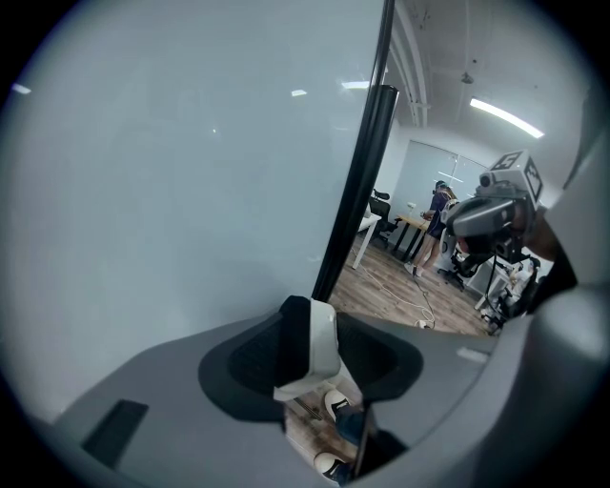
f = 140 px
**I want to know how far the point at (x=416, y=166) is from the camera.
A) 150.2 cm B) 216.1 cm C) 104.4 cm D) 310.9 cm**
B

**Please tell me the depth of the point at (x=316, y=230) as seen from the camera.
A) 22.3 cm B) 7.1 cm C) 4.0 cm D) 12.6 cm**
D

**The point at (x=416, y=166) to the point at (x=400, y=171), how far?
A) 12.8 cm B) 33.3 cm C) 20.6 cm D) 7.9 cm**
B

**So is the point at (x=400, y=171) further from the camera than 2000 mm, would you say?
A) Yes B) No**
A

